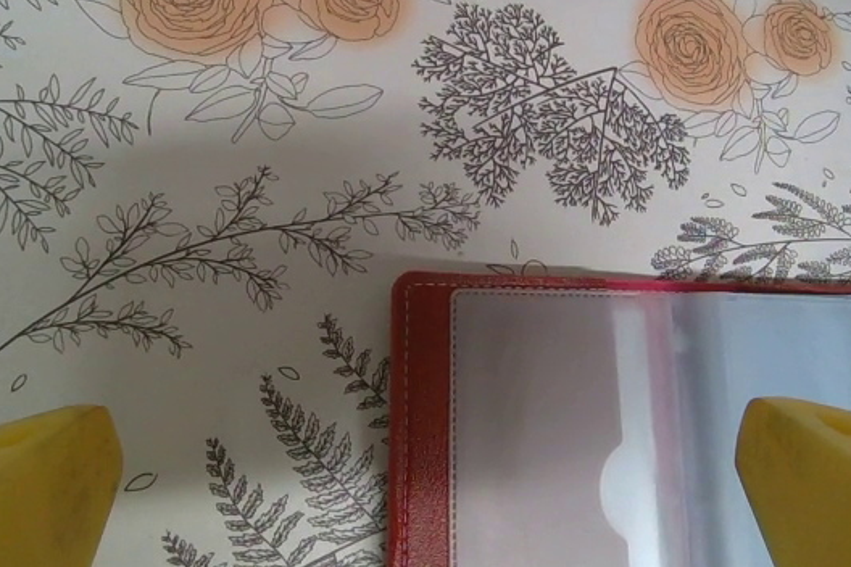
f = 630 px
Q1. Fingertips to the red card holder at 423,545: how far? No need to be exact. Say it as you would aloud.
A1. seven centimetres

